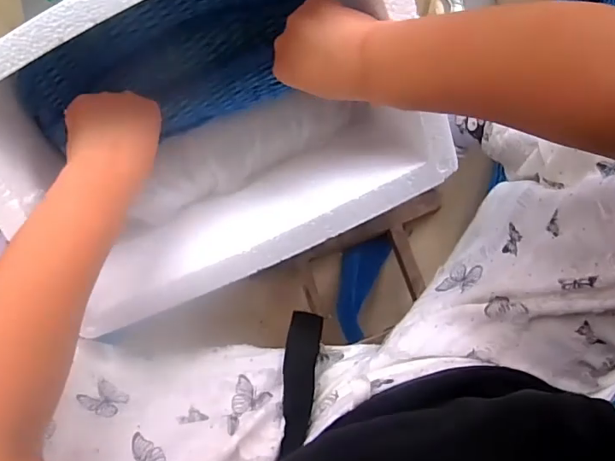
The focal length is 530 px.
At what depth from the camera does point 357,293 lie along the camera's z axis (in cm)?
70.0

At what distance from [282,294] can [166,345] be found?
0.190 metres

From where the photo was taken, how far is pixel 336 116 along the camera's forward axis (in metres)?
0.460

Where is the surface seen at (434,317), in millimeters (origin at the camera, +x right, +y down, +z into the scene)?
(110, 73, 436)

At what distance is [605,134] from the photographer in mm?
196

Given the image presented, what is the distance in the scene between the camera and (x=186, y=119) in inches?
16.76

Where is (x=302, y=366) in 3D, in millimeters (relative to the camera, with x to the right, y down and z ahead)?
(-2, 116, 440)

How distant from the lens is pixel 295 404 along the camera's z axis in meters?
0.424

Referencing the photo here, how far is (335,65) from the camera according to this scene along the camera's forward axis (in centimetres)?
33.5

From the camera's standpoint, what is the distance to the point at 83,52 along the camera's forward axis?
37.9 centimetres

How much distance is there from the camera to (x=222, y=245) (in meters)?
0.429

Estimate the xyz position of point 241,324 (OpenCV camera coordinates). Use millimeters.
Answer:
(-91, 134, 741)

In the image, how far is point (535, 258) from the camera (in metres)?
0.395
